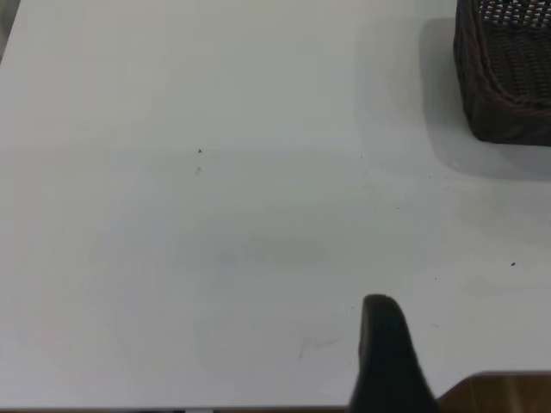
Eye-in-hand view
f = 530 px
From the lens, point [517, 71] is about 0.536 m away.
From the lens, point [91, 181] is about 0.491 m away.
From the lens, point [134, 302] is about 0.440 m away.
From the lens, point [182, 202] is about 0.483 m away.
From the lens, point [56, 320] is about 0.433 m away.
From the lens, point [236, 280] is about 0.450 m away.
